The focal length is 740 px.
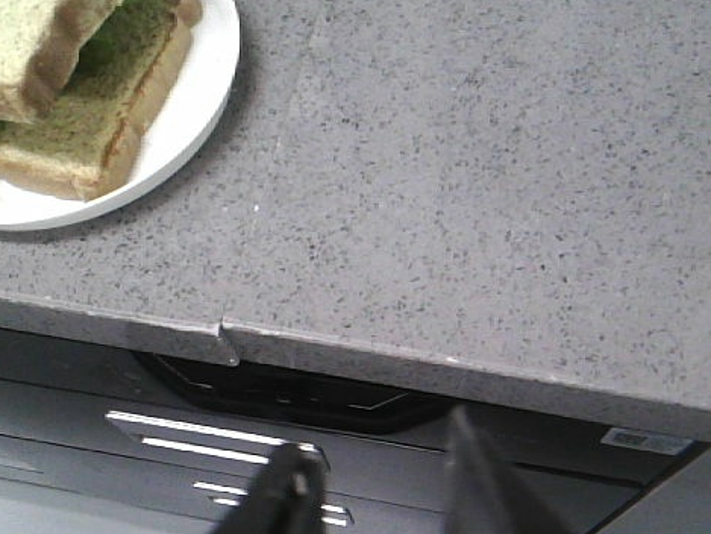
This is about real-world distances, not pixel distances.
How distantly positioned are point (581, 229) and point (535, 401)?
7.5 centimetres

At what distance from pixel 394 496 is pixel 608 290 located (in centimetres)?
23.3

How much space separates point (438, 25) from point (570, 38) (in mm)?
65

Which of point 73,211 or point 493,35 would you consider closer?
point 73,211

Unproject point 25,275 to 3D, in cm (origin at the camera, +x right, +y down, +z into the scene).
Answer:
(-14.1, 0.4, 32.4)

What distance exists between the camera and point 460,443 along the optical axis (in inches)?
3.96

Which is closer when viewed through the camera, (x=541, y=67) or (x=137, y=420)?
(x=541, y=67)

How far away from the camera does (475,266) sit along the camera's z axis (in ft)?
1.02

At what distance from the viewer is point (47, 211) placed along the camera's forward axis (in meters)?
0.33

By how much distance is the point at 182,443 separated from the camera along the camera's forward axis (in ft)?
2.04

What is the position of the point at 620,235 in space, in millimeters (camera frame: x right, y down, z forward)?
(111, -13, 313)

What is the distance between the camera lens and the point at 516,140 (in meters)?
0.34

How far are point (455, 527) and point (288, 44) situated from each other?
329mm

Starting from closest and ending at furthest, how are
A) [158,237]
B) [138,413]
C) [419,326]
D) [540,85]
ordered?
[419,326], [158,237], [540,85], [138,413]

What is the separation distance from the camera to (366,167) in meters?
0.34

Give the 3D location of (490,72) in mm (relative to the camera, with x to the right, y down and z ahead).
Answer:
(65, -93, 361)

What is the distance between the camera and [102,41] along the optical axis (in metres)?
0.35

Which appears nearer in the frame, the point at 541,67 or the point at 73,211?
the point at 73,211

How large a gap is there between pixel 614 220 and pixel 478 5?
139mm

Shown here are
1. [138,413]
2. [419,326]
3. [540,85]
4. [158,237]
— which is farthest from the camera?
[138,413]

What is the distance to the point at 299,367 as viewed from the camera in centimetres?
33.2

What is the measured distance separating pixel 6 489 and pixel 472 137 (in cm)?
114.1

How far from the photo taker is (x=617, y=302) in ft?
0.98
